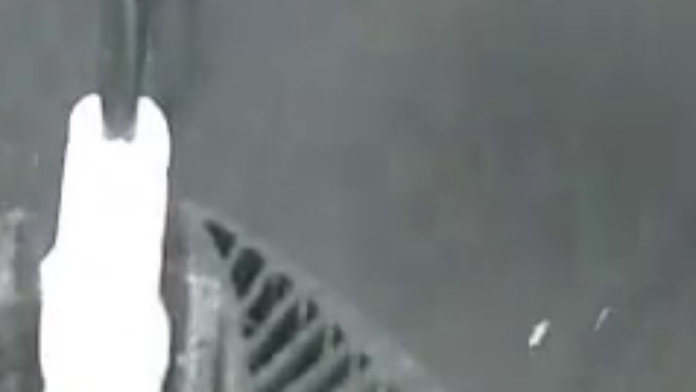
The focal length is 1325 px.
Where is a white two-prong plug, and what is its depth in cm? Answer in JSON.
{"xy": [94, 375], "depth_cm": 12.0}
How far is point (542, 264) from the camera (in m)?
0.230
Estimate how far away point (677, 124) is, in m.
0.229
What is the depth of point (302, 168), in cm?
22.5
